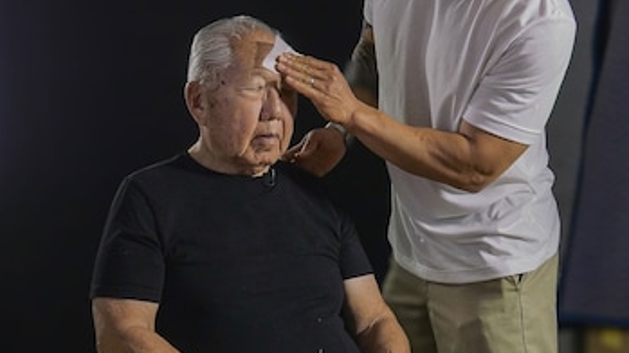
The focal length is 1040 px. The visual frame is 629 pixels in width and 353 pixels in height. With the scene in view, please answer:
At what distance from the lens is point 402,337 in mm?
1996

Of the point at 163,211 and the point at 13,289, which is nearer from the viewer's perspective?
the point at 163,211

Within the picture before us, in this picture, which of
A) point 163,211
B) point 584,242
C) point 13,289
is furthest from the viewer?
point 584,242

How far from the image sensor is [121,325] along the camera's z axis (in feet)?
5.90

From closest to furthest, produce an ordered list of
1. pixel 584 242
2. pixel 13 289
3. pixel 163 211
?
1. pixel 163 211
2. pixel 13 289
3. pixel 584 242

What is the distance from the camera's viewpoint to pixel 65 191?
2.18 meters

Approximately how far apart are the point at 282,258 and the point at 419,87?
42 centimetres

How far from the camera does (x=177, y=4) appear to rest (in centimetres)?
204

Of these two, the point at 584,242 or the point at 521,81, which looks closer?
the point at 521,81

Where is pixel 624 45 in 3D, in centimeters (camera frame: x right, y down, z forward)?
(79, -33, 267)

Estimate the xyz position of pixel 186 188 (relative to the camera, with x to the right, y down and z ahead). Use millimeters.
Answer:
(-230, 21, 1876)

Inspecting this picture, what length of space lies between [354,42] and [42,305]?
2.78 feet

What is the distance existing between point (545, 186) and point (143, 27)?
865 mm

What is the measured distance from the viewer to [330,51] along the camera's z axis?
1987 millimetres

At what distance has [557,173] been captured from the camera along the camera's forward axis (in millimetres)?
2750

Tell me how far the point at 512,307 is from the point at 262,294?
511 mm

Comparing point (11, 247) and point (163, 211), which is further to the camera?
point (11, 247)

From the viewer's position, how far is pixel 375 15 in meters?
2.01

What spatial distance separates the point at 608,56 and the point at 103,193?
1383 millimetres

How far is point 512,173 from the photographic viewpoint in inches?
80.0

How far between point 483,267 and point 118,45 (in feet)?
2.82

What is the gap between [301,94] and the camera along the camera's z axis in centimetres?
188

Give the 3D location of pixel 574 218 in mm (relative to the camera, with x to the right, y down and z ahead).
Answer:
(692, 113, 2786)
